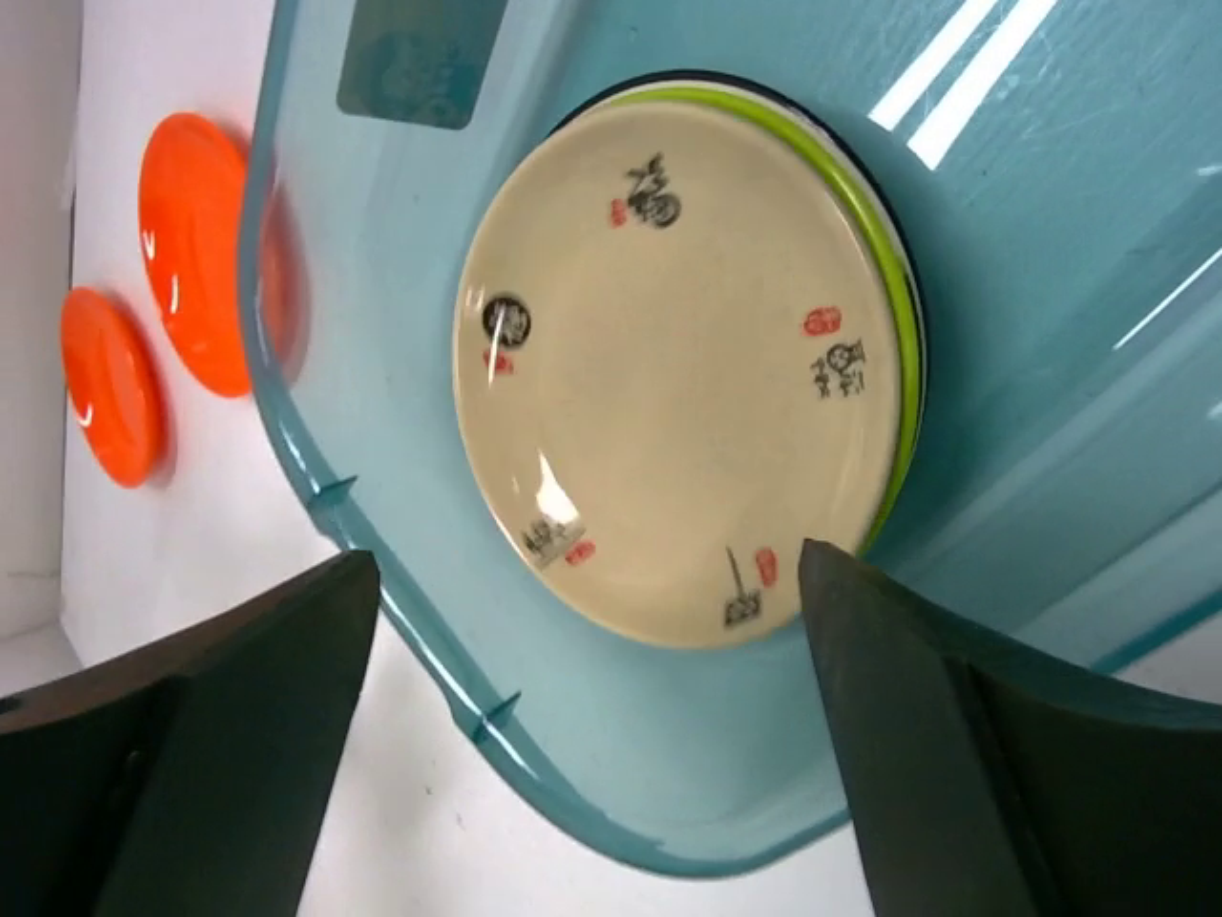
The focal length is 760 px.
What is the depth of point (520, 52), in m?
0.246
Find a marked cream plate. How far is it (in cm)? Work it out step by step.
Location: (676, 363)
Edge pixels: (677, 104), (677, 646)
Size in the image = 646 - 104 = 542 px
Real size: about 14.6 cm
Depth = focal length * real size / size in the image = 760 * 14.6 / 542 = 20.5 cm
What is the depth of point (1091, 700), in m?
0.072
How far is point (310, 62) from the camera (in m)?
0.215
